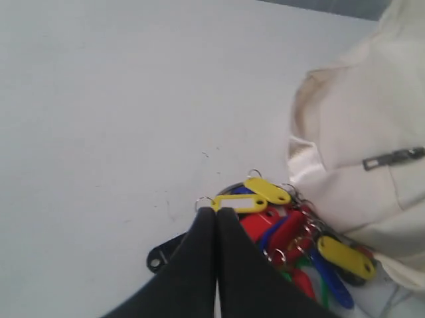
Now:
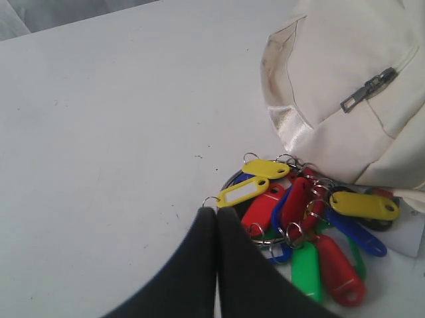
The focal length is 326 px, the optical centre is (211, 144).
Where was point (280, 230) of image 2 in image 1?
[265, 252]
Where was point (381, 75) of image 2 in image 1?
[412, 151]
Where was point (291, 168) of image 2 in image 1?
[291, 199]
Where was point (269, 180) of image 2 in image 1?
[268, 203]
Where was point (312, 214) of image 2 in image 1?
[299, 248]
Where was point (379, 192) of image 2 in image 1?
[362, 250]
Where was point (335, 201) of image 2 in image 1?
[322, 244]
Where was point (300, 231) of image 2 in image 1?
[283, 260]
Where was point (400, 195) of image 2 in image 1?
[380, 259]
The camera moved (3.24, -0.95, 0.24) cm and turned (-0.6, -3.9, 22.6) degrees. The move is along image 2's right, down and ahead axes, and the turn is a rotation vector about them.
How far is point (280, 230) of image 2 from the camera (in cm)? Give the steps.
Same point in image 1: (265, 252)
Lens distortion: small
Without the rotation = (265, 252) rotated by (0.6, 3.9, -22.6) degrees = (325, 216)
Shift in x = 325 - 280 = 45 px
Pixels from centre = 325 - 211 = 114 px
Depth = (focal length * move right - pixels from centre * move ahead) / shift = (326 * 3.24 - 114 * 0.24) / 45 = (1056.24 - 27.36) / 45 = 1028.88 / 45 = 22.9 cm
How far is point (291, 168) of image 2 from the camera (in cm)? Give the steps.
Same point in image 1: (291, 199)
Lens distortion: small
Without the rotation = (291, 199) rotated by (0.6, 3.9, -22.6) degrees = (329, 157)
Shift in x = 329 - 291 = 38 px
Pixels from centre = 329 - 211 = 118 px
Depth = (focal length * move right - pixels from centre * move ahead) / shift = (326 * 3.24 - 118 * 0.24) / 38 = (1056.24 - 28.32) / 38 = 1027.92 / 38 = 27.1 cm
